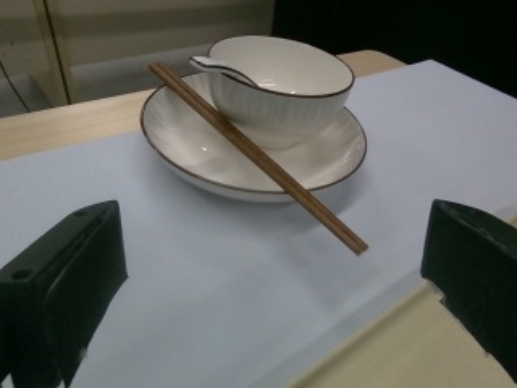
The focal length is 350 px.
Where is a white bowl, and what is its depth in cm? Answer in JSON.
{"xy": [283, 110], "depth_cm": 23.9}
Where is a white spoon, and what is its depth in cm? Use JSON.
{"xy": [209, 65], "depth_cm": 21.5}
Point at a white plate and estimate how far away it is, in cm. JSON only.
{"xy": [320, 160], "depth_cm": 29.0}
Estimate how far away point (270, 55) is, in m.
0.31
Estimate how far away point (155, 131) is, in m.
0.28
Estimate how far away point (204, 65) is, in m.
0.21
